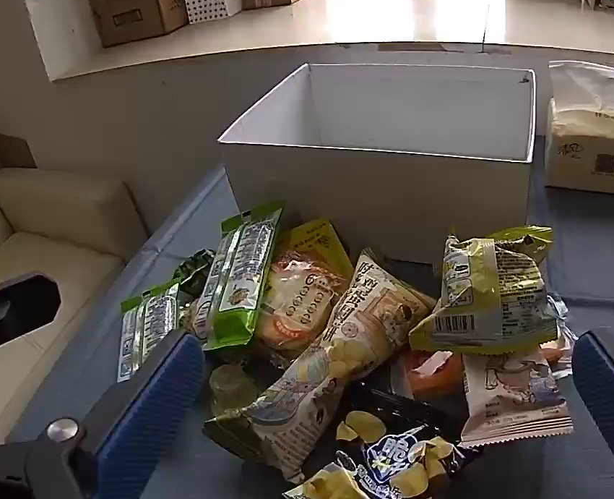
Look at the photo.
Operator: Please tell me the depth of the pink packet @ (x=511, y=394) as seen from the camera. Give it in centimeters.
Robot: Its depth is about 24.2 cm.
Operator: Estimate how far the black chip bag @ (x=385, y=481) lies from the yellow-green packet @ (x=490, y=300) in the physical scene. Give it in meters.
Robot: About 0.132 m apart.
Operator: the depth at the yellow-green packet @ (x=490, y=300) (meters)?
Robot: 0.260 m from the camera.
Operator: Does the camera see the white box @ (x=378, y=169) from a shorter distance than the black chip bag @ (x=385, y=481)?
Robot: No.
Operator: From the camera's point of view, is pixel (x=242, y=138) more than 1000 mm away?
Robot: No.
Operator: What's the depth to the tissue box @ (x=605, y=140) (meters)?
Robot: It's 0.373 m away.
